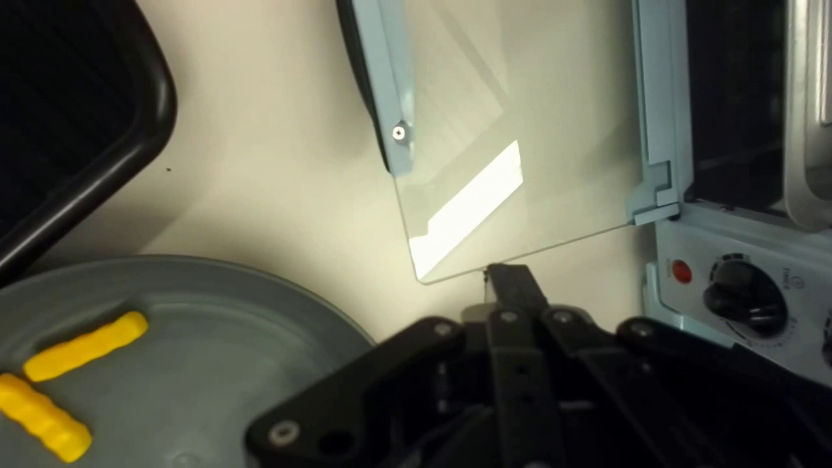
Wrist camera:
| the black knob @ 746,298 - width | 3.6 centimeters |
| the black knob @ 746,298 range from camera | 21.8 centimeters |
